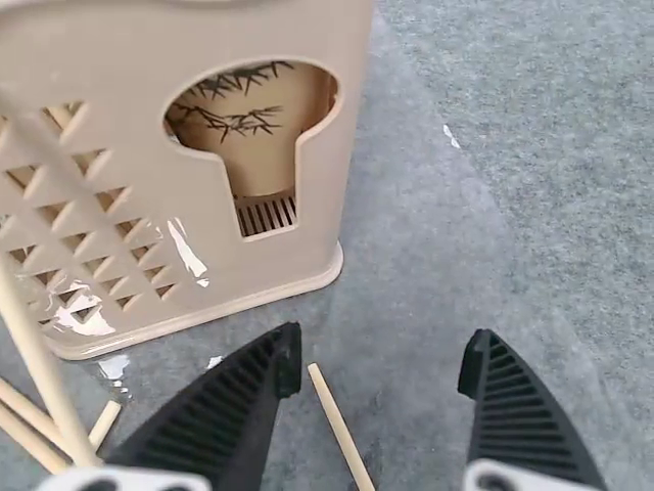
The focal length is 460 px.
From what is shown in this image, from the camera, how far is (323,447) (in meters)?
0.195

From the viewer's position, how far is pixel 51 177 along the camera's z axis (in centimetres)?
12.3

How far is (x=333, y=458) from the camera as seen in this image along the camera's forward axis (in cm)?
19.3

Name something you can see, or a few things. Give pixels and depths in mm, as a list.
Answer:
- loose chopstick [337,426]: 199 mm

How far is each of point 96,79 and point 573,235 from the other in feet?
0.792

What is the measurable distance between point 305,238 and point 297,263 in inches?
0.80

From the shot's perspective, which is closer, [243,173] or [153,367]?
[243,173]

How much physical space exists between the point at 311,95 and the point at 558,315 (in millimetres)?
170

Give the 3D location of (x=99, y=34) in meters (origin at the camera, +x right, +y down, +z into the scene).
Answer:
(-0.050, -0.044, 0.097)

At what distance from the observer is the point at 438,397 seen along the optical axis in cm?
20.6

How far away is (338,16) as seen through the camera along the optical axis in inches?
4.56

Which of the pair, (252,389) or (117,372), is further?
(117,372)

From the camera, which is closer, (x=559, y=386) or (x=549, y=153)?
(x=559, y=386)

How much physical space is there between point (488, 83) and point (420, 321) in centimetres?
19.1

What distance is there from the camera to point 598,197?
27.1 cm

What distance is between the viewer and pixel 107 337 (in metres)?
0.211

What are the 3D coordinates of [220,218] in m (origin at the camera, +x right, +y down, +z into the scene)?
(-0.041, -0.010, 0.164)

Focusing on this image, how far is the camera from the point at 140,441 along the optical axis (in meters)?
0.081
